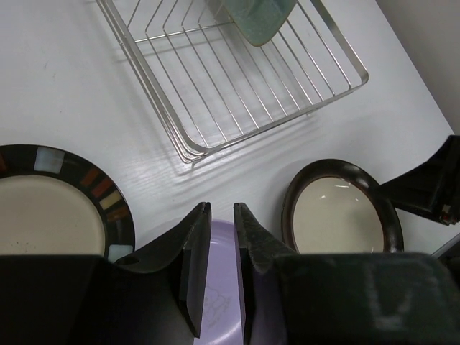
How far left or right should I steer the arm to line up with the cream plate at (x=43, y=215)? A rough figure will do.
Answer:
I'd say 20 centimetres left.
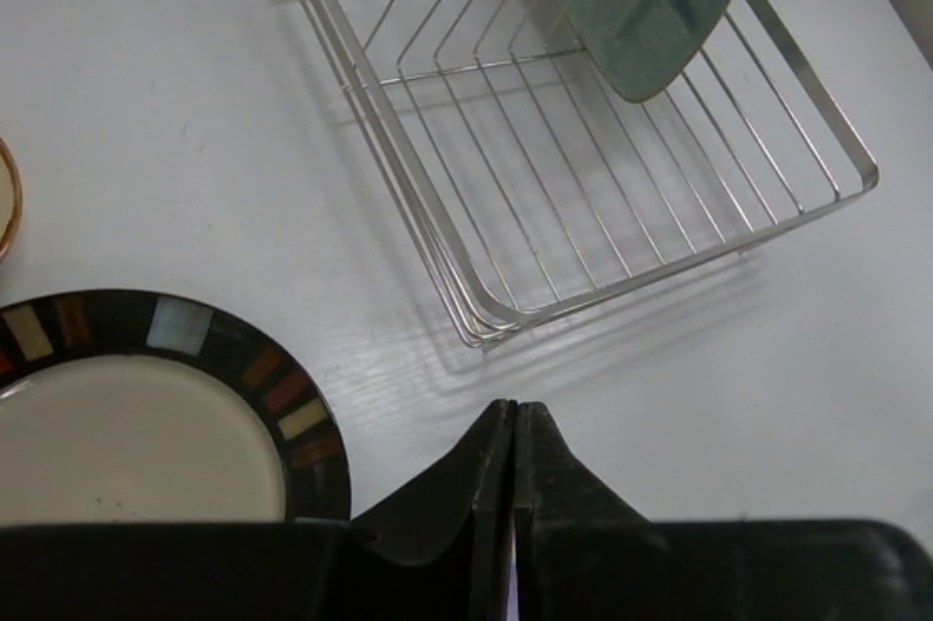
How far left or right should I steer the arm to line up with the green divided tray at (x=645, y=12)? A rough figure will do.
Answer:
I'd say 8 centimetres right.
